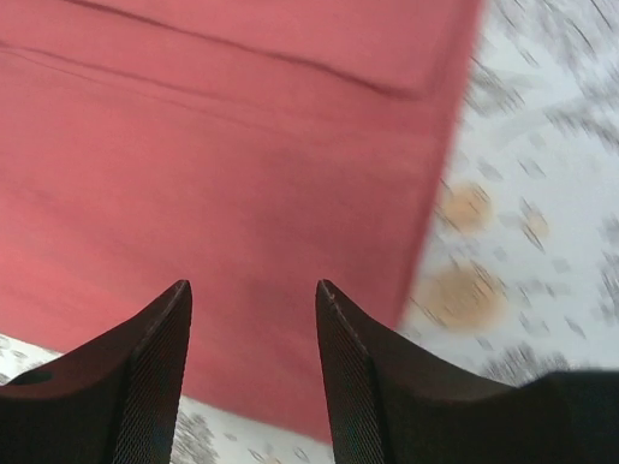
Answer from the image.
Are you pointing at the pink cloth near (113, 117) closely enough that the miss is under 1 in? No.
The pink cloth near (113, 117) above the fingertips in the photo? Yes.
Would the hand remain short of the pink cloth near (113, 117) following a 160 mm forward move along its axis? No.
